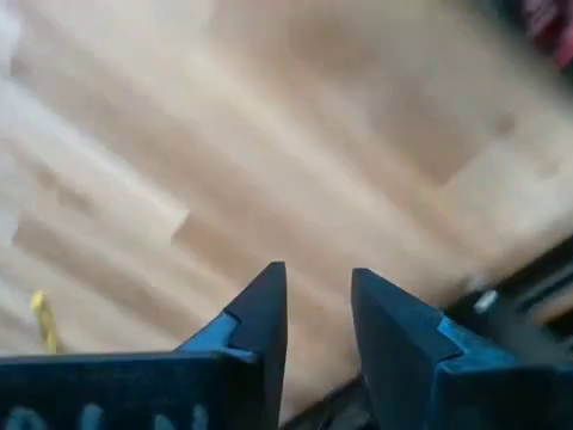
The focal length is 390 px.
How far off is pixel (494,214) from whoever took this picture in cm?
25.0cm
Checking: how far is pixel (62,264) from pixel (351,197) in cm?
24.7cm
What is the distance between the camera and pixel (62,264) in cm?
32.6cm
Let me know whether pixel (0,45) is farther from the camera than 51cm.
no
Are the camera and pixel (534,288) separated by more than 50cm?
no
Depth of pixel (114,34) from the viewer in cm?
22.5cm
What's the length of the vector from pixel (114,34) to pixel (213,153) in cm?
8.8cm
